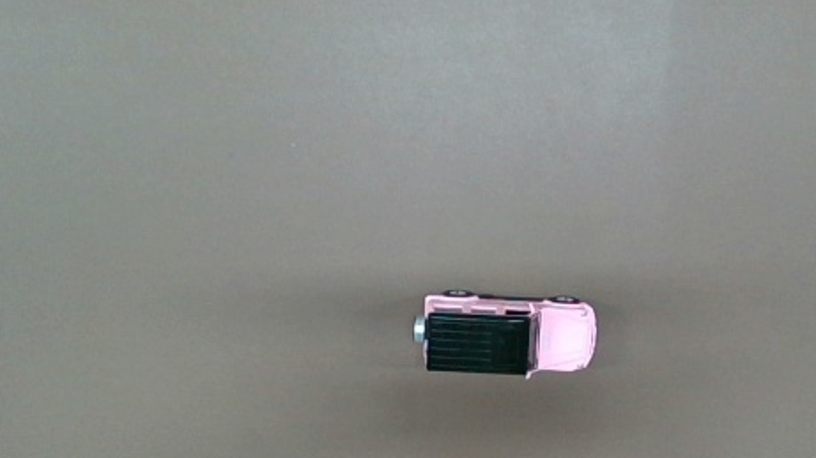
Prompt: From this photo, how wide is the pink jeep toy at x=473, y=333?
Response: ~51 mm

